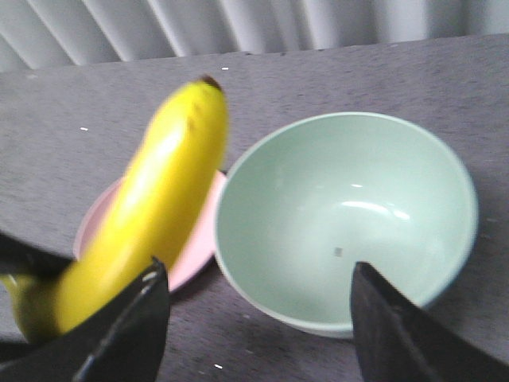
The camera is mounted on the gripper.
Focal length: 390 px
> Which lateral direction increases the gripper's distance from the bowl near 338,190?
left
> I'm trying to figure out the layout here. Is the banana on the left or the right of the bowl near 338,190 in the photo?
left
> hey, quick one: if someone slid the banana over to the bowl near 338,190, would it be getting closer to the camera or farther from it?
farther
